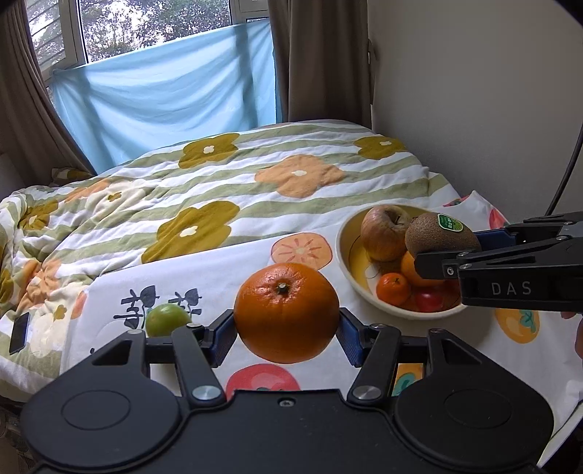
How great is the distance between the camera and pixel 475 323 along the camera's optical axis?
26.3cm

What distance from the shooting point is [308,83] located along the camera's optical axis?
123.5 centimetres

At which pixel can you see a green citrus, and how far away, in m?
[166, 319], 0.255 m

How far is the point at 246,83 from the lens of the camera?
1.310 m

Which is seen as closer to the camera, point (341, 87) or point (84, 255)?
point (84, 255)

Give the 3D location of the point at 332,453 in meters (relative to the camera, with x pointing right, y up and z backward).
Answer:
(0.009, -0.040, -0.043)

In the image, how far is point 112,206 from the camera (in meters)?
0.848

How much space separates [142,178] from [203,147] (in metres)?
0.298

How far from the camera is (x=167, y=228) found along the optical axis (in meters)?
0.746

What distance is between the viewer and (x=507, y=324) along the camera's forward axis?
25.2cm

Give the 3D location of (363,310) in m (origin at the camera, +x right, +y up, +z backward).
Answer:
(0.088, -0.065, -0.297)

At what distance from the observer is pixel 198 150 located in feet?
3.581

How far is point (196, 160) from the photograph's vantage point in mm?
1045

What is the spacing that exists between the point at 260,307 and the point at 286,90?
149.1cm

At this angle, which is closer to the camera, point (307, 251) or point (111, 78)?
point (307, 251)

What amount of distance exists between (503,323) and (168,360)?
36.2 cm

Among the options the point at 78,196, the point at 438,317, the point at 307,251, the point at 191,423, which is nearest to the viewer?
the point at 191,423

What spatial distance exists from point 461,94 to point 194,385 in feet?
3.760
